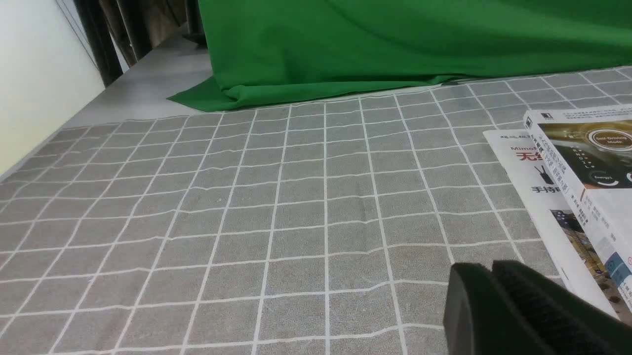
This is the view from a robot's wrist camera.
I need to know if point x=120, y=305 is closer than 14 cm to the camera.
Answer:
no
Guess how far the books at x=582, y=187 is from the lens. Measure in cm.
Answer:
That's 33.5 cm.
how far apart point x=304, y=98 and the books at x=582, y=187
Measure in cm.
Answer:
Just about 38.7 cm.
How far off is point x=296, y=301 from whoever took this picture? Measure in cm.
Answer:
Close to 32.5 cm.
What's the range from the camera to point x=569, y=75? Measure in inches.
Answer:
Approximately 22.7 in.
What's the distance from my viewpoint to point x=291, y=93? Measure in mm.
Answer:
630 mm, roughly.
